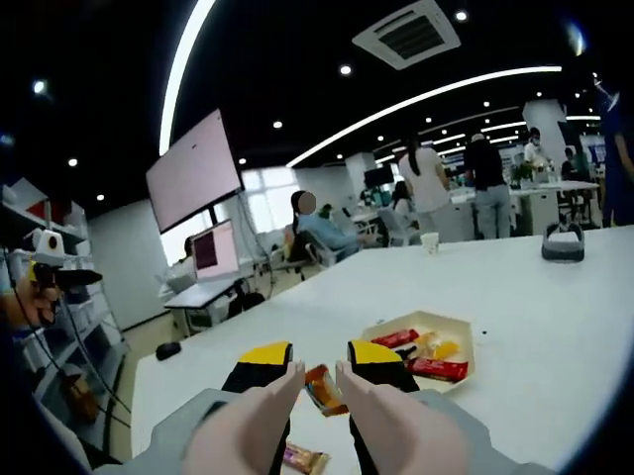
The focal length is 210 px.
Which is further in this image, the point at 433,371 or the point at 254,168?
the point at 254,168

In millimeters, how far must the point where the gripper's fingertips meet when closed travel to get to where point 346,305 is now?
454

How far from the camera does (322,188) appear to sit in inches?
224.89

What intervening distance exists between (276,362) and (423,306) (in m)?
0.440

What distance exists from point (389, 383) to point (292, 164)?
591.8cm

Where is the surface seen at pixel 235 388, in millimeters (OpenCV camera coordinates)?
(-32, 55, 61)

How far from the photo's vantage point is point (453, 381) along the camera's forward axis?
0.644 feet

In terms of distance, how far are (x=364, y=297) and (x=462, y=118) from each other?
606.2 centimetres

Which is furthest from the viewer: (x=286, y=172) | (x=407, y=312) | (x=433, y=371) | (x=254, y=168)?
(x=286, y=172)

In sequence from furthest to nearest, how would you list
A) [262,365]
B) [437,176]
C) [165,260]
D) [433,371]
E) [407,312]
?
[165,260], [437,176], [407,312], [433,371], [262,365]

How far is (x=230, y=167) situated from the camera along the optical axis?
2.131 feet

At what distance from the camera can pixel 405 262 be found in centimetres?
75.1

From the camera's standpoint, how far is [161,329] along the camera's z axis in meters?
2.594

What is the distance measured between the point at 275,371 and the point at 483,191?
221.7cm

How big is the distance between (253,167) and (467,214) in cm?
491.2

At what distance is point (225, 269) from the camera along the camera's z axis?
821 millimetres

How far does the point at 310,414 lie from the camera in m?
0.228

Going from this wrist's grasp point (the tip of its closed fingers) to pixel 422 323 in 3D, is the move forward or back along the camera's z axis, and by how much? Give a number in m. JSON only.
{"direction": "forward", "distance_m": 0.213}

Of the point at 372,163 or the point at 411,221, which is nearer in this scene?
the point at 411,221

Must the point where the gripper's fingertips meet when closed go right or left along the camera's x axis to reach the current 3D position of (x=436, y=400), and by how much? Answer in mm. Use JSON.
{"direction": "right", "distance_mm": 27}

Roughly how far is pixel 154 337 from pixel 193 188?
313.5cm

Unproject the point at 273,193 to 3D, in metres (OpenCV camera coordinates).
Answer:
(-1.236, -1.372, 5.342)

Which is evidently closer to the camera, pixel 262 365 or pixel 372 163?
pixel 262 365

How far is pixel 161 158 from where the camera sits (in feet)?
2.356

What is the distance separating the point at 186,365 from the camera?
0.393 meters

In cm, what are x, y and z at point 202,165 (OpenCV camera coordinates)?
(-45.3, -30.6, 67.2)

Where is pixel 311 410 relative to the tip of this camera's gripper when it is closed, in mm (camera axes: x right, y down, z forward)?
(-25, 186, 109)
